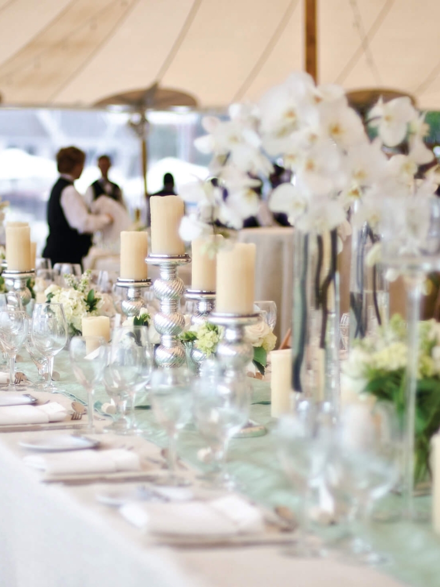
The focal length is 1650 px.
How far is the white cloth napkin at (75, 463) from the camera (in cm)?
333.7
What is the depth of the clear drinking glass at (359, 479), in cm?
301.3
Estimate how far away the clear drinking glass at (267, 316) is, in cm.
414.3
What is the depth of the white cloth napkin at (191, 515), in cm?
308.0
